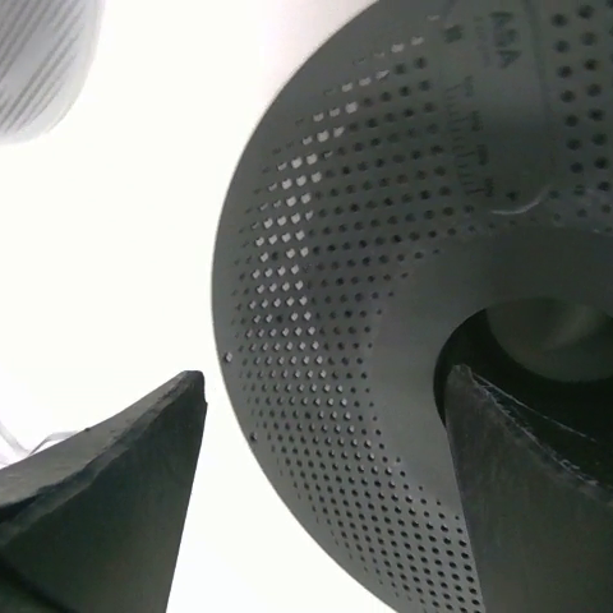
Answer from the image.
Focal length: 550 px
Prompt: On which side, left or right, of the fingers is the dark grey perforated spool? Answer in a sentence.
Response: To reach the dark grey perforated spool, the hand has to go right.

Prompt: Measured only along the gripper's pointing direction, how far away from the fingertips is the dark grey perforated spool? Answer in a sentence.
Response: Only counting the approach direction, the dark grey perforated spool is forward of the fingertip plane by 1.4 cm.

